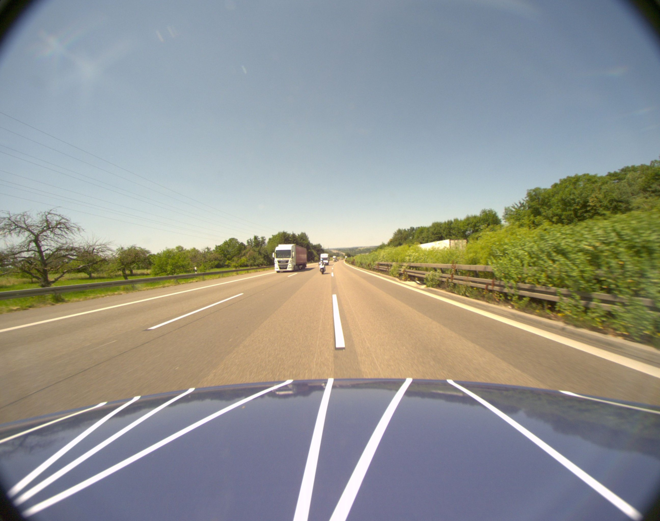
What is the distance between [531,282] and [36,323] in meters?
14.1

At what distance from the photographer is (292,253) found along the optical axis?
105 feet

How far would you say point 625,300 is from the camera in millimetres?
3741

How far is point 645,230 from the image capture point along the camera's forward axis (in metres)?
3.73

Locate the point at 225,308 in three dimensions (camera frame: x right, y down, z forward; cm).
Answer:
(-389, 166, 851)

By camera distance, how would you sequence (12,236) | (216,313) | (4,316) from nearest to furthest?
(216,313), (4,316), (12,236)

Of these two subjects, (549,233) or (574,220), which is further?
(574,220)

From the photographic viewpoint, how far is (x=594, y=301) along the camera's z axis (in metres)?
4.30

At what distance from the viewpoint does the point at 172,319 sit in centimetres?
715

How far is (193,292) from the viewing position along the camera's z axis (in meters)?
13.6

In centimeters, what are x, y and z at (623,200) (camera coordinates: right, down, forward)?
(3041, -650, 2409)

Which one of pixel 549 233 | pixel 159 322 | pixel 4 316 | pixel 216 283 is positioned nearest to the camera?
pixel 549 233

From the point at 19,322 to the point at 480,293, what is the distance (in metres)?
15.0

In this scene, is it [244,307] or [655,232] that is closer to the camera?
[655,232]

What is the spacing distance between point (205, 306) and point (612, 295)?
1122 cm

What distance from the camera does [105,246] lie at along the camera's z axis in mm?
26737

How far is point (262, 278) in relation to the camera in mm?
23116

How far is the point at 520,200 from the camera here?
41667 millimetres

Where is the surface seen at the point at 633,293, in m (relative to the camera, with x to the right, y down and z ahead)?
(4.83, 0.49, 3.70)

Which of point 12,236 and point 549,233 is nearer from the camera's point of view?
point 549,233

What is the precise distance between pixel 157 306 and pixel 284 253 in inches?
964

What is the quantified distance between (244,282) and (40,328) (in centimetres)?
1286

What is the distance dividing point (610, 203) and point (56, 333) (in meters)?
43.9
